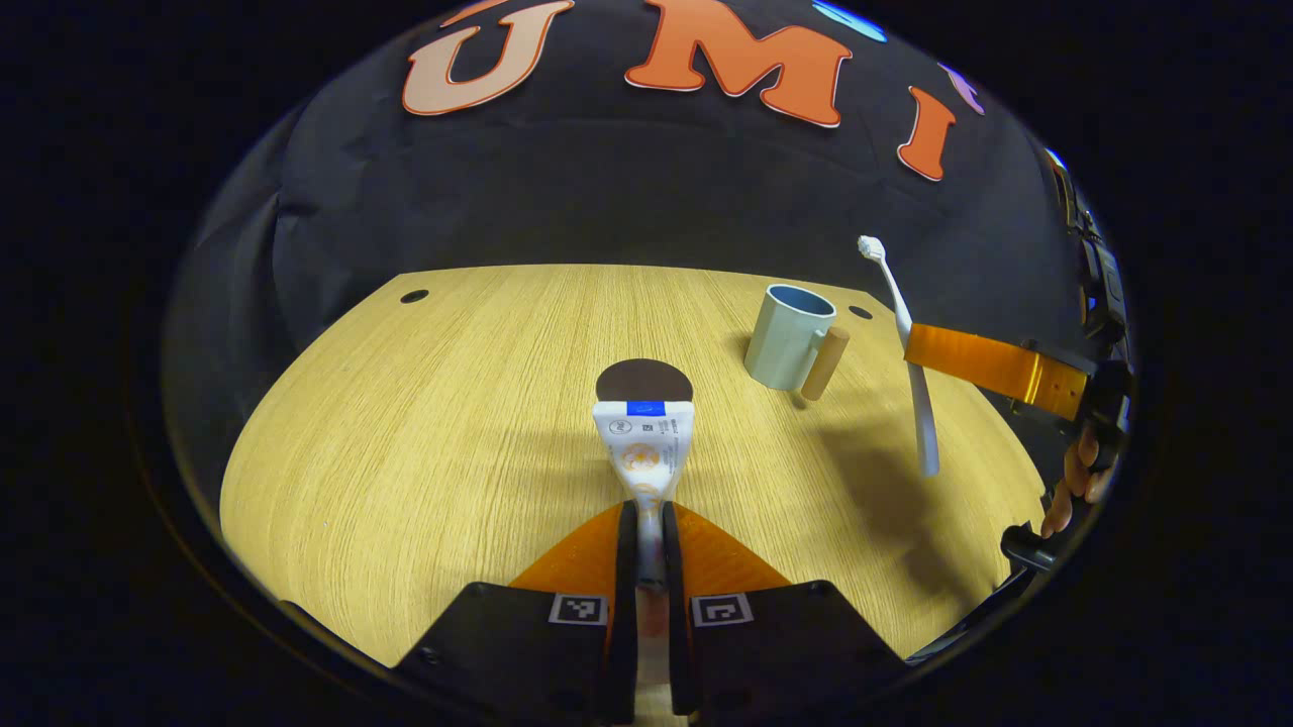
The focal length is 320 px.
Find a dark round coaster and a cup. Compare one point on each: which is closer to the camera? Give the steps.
Dark round coaster: pixel (642, 381), depth ≈ 34.2 cm
Cup: pixel (790, 336), depth ≈ 29.9 cm
Compare the depths: 29.9 < 34.2
Answer: cup
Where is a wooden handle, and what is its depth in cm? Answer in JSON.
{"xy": [823, 365], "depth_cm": 27.4}
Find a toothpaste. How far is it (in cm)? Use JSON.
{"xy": [645, 445], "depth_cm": 14.2}
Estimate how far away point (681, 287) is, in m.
0.567
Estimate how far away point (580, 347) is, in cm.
38.9
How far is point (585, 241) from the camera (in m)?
0.579
